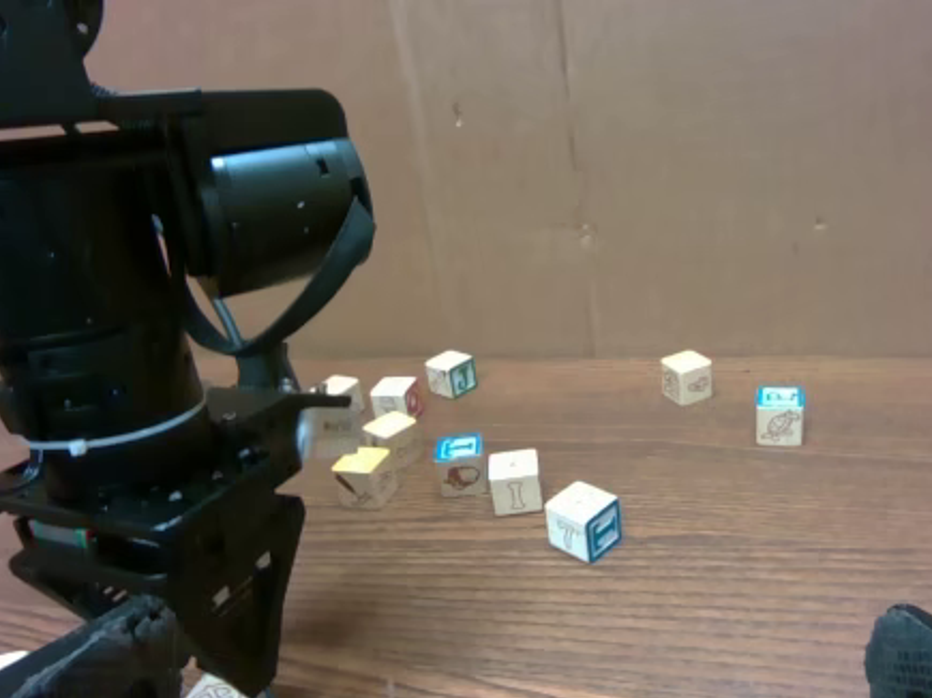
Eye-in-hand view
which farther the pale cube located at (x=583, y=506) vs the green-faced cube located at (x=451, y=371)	The green-faced cube.
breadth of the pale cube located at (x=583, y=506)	4.1cm.
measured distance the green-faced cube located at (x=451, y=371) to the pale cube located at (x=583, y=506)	24.1cm.
